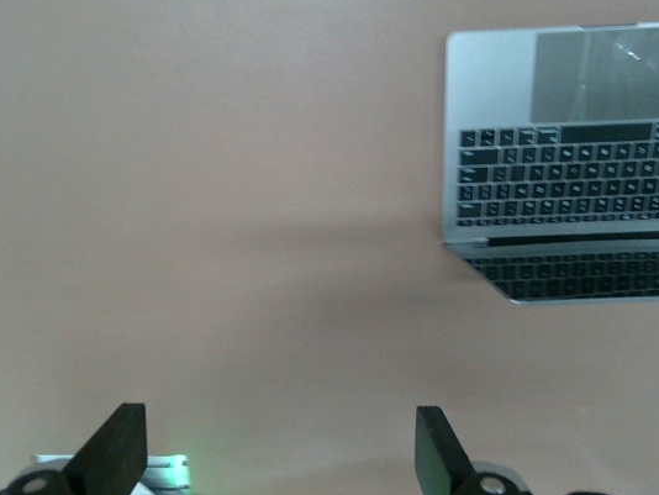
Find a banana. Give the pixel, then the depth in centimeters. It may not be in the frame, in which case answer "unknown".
unknown
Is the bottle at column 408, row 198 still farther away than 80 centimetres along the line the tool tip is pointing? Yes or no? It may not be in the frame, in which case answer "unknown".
unknown
